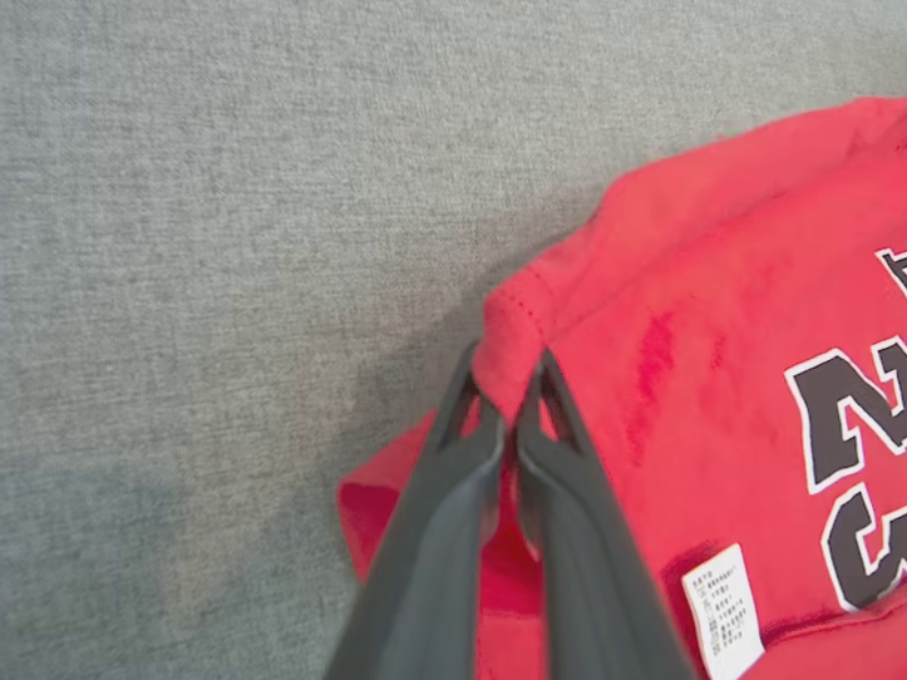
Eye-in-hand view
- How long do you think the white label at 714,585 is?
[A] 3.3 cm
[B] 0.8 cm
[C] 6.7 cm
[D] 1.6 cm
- [A] 3.3 cm
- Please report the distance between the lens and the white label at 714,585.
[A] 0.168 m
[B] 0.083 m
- [A] 0.168 m
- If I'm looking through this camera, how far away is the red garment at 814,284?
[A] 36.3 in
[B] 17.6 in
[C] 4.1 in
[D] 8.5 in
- [D] 8.5 in
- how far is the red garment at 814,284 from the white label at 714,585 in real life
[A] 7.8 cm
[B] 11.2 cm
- [B] 11.2 cm
